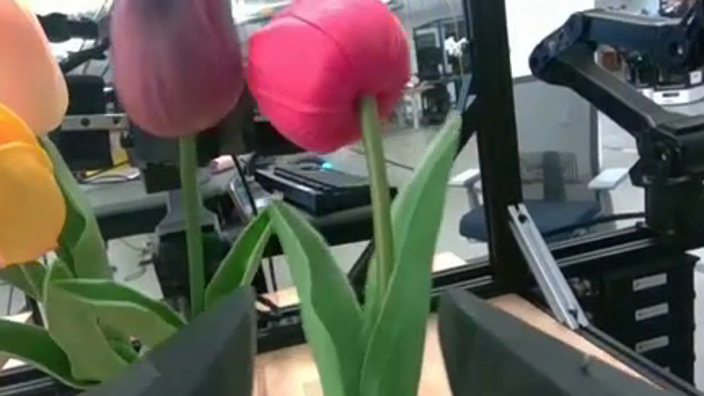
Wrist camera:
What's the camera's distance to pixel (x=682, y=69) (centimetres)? In this image, the depth of pixel (x=682, y=69) is roughly 63.5 cm.
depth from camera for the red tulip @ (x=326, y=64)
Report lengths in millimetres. The camera is separated from the red tulip @ (x=326, y=64) by 125 mm.
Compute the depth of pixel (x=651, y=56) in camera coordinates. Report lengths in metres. In this image, the depth of pixel (x=651, y=56) is roughly 0.670 m.
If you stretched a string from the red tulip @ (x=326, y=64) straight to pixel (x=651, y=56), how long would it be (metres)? The red tulip @ (x=326, y=64) and pixel (x=651, y=56) are 0.667 m apart.
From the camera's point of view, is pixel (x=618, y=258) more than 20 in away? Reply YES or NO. YES.
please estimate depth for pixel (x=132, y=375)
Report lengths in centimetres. Along the camera's viewing axis, pixel (x=132, y=375) is 6.5 cm out.
